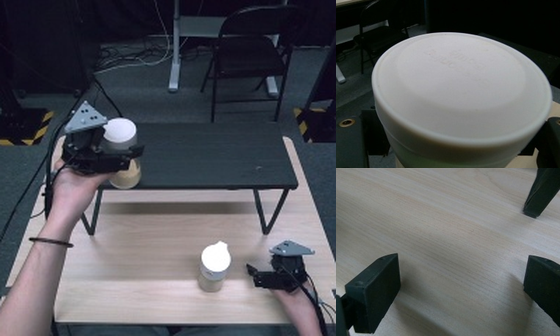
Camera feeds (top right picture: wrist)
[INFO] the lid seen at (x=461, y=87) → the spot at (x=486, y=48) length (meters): 0.04
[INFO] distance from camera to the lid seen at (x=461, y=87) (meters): 0.07
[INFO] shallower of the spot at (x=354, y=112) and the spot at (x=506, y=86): spot at (x=506, y=86)
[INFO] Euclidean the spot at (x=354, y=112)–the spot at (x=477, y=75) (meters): 0.22
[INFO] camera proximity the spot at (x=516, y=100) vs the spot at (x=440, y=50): spot at (x=516, y=100)
